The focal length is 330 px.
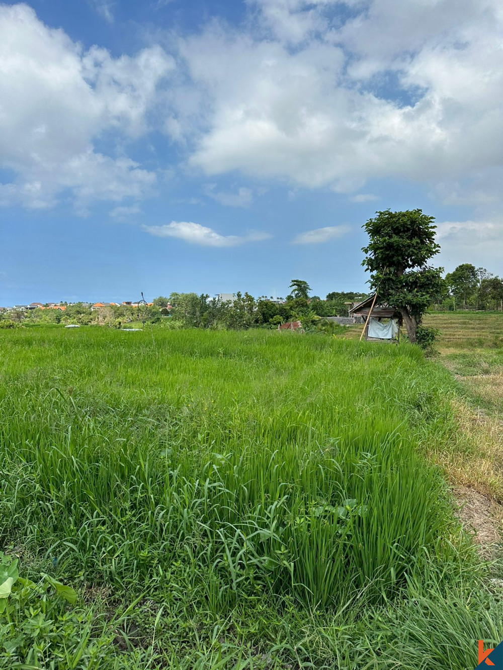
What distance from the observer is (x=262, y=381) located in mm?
4086

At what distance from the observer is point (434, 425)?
3.43 m

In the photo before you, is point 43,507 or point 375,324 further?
point 375,324

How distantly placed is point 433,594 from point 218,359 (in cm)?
459

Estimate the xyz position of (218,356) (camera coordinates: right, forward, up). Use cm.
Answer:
(-64, 635, -41)

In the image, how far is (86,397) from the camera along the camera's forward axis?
10.9ft

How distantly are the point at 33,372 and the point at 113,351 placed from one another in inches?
81.8

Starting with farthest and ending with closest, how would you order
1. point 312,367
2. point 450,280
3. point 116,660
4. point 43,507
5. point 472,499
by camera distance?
point 450,280 → point 312,367 → point 472,499 → point 43,507 → point 116,660

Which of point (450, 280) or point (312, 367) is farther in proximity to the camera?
point (450, 280)

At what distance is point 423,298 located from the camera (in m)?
12.8

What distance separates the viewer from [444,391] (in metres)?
4.52

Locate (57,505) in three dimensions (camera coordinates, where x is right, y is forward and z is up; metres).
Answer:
(-1.13, 1.90, -0.99)

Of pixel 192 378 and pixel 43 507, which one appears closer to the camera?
pixel 43 507

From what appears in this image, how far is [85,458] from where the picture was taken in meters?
2.08

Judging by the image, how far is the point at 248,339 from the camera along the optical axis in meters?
8.40

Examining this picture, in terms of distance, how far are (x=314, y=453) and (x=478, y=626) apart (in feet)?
3.56

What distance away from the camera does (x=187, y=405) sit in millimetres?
3135

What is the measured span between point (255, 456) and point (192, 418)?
101 centimetres

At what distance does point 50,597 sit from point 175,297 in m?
51.6

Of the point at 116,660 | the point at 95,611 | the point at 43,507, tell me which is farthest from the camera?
the point at 43,507

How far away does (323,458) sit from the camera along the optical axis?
2.12m

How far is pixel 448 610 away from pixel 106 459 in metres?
1.95

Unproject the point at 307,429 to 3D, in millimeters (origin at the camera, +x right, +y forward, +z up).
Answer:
(455, 2658, -768)
